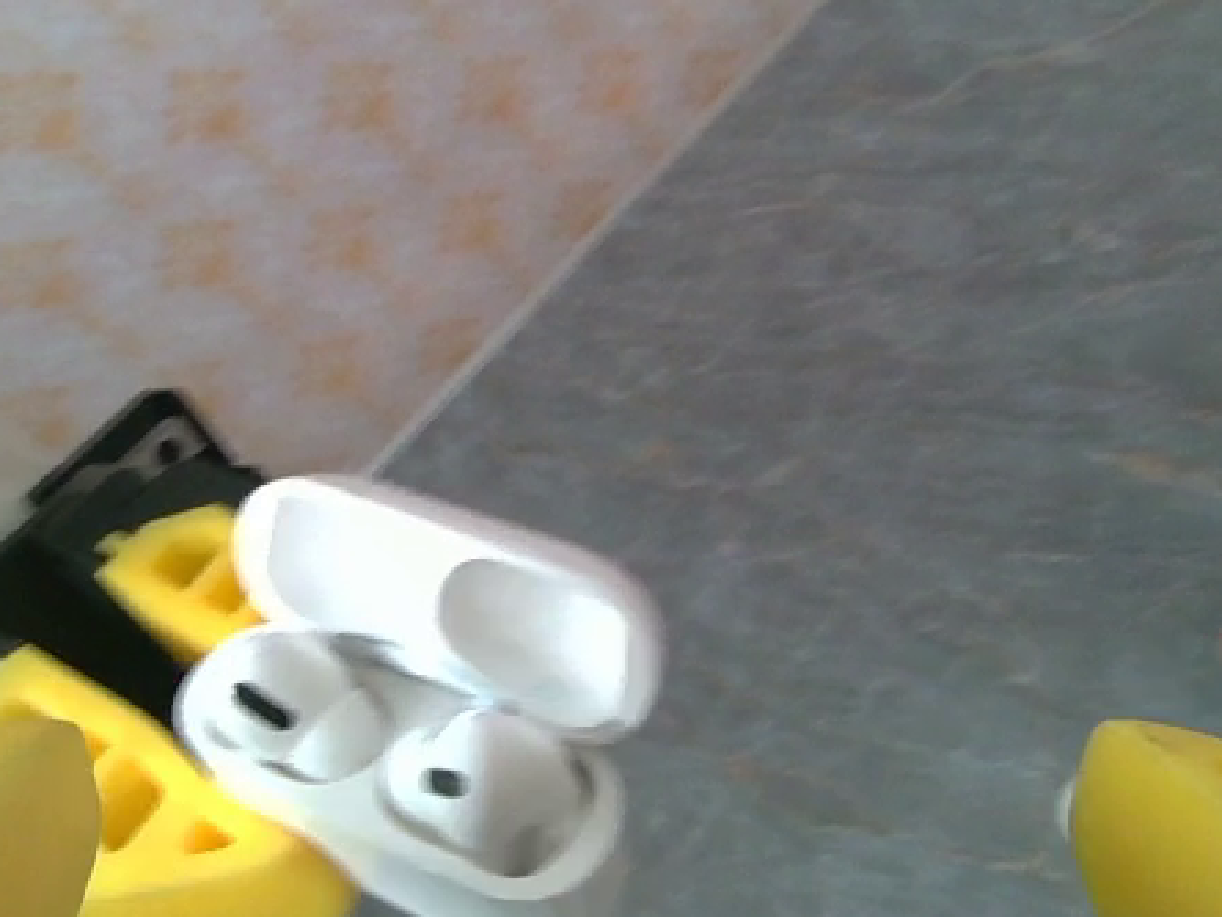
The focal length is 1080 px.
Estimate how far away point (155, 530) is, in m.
0.176
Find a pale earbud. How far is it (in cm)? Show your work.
Position in the image: (488, 786)
Opposite edges: (406, 739), (572, 831)
Size in pixels = √((572 - 406)² + (831 - 739)²) = 190 px
Real size ≈ 2.2 cm
Depth = focal length · real size / size in pixels = 1080 · 2.2 / 190 = 12.5 cm
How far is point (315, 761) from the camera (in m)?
0.130
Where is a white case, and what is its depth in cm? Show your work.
Position in the image: (455, 609)
Opposite edges: (221, 646), (621, 779)
Size in pixels = √((621 - 221)² + (779 - 646)²) = 422 px
Real size ≈ 5.3 cm
Depth = focal length · real size / size in pixels = 1080 · 5.3 / 422 = 13.6 cm
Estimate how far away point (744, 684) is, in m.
0.478
